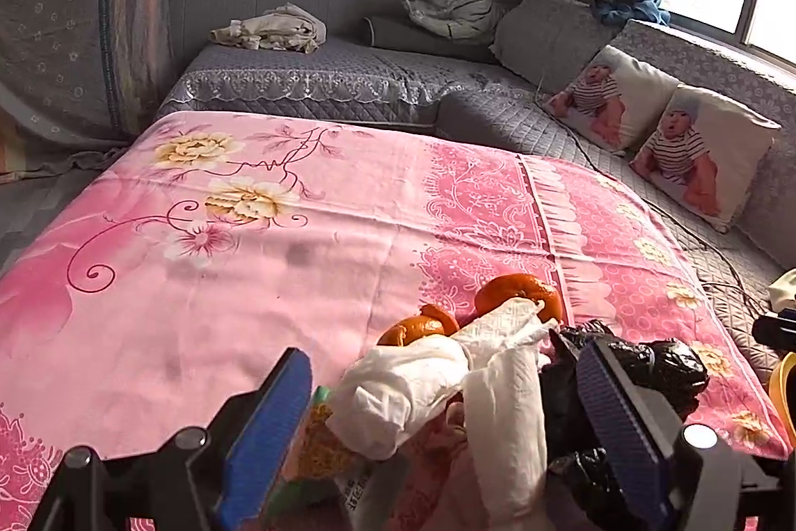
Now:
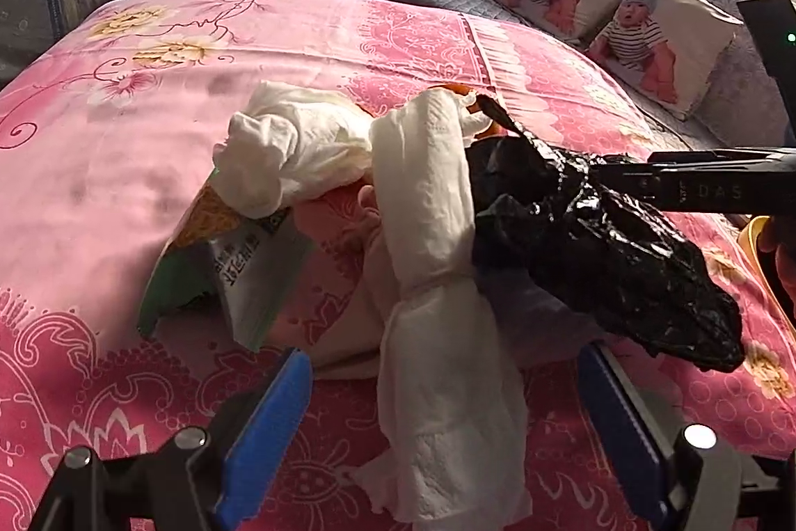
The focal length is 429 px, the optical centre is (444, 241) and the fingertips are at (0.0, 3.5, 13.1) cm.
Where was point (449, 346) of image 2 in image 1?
out of view
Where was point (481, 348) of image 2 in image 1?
out of view
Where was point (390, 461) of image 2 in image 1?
out of view
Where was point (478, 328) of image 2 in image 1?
out of view
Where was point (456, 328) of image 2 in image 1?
out of view
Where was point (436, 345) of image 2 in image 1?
out of view
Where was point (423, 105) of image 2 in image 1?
[509, 366]
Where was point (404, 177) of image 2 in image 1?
[495, 438]
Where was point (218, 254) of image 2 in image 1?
[343, 489]
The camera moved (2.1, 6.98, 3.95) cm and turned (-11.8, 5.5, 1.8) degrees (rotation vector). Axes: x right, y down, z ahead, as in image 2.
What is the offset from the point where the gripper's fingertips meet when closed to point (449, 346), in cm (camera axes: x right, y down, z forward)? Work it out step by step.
In image 1: out of view, so can't triangulate
Depth ≈ 12.2 cm
Right of the camera = (x - centre x) · depth / focal length = (449 - 444) · 12.2 / 429 = 0.1 cm
Down from the camera = (y - centre y) · depth / focal length = (346 - 241) · 12.2 / 429 = 3.0 cm
Offset = (right, down, depth) - fingertips = (0.1, 3.0, 12.2) - (0.0, 3.5, 13.1) = (0.1, -0.5, -0.9) cm
Between the fingers? yes
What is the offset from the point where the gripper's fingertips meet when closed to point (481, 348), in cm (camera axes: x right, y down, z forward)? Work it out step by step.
In image 1: out of view, so can't triangulate
Depth ≈ 12.6 cm
Right of the camera = (x - centre x) · depth / focal length = (481 - 444) · 12.6 / 429 = 1.1 cm
Down from the camera = (y - centre y) · depth / focal length = (348 - 241) · 12.6 / 429 = 3.1 cm
Offset = (right, down, depth) - fingertips = (1.1, 3.1, 12.6) - (0.0, 3.5, 13.1) = (1.1, -0.4, -0.5) cm
Between the fingers? yes
